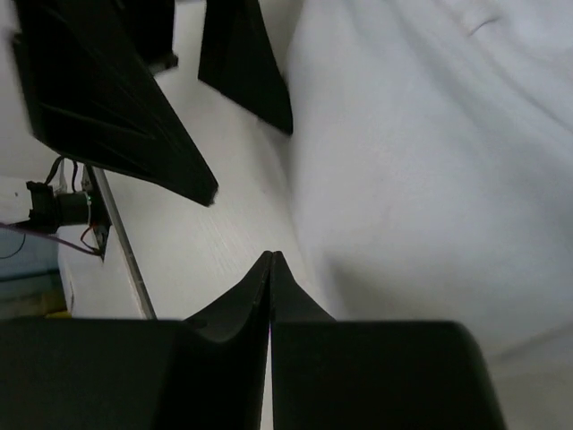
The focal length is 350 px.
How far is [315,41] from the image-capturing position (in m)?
0.22

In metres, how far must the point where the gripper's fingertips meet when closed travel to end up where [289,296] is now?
0.06

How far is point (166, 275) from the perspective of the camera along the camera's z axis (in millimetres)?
436

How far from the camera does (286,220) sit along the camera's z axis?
0.25 m

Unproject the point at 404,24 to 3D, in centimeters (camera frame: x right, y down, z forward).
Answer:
(5.8, -9.7, 17.2)

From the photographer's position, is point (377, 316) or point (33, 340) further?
point (377, 316)

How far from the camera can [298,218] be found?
0.24 meters

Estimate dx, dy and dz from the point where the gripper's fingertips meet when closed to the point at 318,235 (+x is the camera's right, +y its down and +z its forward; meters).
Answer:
(0.027, -0.007, 0.080)

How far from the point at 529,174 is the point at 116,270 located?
2.013 ft

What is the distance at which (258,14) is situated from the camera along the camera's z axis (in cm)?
20.1

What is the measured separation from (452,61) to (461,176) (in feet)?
0.17

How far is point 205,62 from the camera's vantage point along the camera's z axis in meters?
0.22

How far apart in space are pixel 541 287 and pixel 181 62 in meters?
0.36

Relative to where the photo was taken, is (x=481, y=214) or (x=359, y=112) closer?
(x=481, y=214)

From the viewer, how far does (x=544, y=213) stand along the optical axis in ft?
0.44

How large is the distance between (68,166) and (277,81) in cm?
75.3

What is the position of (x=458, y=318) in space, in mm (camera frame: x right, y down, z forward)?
(81, 46, 163)

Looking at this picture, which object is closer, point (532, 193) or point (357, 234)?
point (532, 193)

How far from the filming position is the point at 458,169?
158 mm

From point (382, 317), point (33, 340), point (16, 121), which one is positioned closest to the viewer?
point (33, 340)

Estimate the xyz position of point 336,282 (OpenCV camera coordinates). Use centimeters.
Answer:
(3.1, 3.9, 22.1)

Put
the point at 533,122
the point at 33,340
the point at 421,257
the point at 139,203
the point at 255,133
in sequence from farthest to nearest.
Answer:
the point at 139,203 → the point at 255,133 → the point at 421,257 → the point at 533,122 → the point at 33,340

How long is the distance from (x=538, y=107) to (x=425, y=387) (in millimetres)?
146

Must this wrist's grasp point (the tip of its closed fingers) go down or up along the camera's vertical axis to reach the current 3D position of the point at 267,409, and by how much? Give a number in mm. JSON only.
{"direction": "down", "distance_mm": 21}

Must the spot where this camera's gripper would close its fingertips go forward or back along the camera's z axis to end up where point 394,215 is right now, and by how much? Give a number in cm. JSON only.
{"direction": "forward", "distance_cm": 3.6}

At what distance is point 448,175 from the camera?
16.2 centimetres

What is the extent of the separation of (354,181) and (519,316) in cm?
10.4
